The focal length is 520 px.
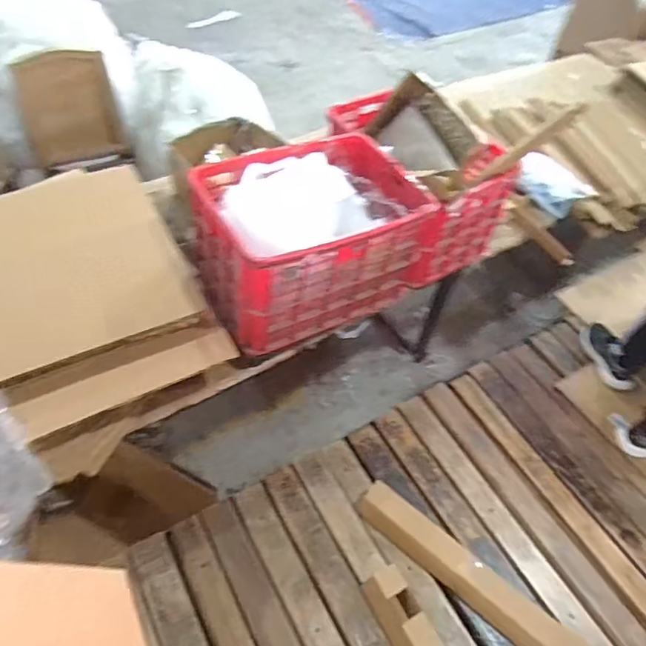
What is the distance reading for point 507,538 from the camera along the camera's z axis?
61.45 inches

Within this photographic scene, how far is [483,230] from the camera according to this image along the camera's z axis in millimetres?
1883

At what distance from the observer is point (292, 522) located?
1487mm

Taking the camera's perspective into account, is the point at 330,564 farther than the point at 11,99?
No

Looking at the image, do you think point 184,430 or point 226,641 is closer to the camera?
point 226,641

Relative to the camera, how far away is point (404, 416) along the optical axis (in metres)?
1.786

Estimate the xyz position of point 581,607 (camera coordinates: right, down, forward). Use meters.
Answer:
(0.712, 0.784, 1.447)

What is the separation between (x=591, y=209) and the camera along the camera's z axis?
7.288 feet

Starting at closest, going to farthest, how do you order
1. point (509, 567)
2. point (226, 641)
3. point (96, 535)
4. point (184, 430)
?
point (226, 641) → point (509, 567) → point (96, 535) → point (184, 430)

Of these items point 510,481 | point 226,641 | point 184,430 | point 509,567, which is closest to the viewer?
point 226,641

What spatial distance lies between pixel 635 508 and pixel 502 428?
1.451ft

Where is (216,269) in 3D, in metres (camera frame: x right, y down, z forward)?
(-0.306, -0.155, 1.511)

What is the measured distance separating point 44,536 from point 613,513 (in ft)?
6.244

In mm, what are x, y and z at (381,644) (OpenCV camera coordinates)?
(149, 816, 1331)

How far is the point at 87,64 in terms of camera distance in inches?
83.79

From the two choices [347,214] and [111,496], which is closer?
[347,214]

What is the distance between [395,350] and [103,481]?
55.76 inches

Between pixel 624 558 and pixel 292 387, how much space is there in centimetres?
139.7

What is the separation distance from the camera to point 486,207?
5.894 feet

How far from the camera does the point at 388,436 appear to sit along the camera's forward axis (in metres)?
1.710

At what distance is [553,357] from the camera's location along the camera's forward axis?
1.959m

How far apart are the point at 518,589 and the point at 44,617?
1.269 metres

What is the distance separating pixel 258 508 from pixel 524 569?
2.571 ft
